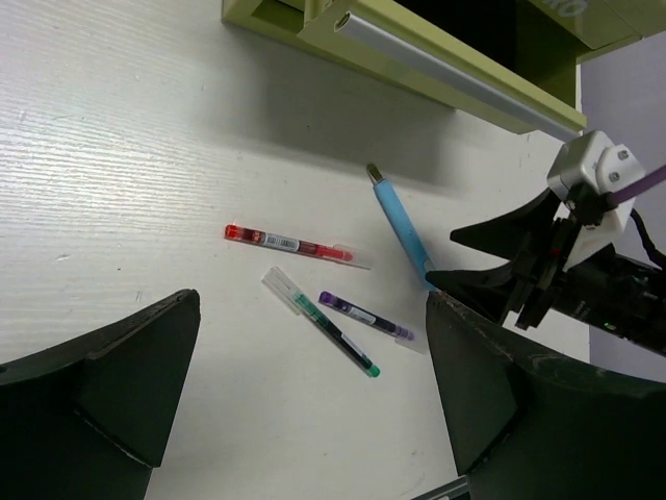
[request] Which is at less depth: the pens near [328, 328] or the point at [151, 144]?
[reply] point at [151, 144]
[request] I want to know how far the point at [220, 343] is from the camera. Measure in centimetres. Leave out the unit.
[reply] 29.2
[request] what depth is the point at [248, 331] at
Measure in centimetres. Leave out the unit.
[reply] 30.4
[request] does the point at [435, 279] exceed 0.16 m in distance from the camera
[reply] Yep.
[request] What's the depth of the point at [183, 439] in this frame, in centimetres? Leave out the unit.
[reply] 27.5
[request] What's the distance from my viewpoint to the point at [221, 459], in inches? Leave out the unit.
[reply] 11.4
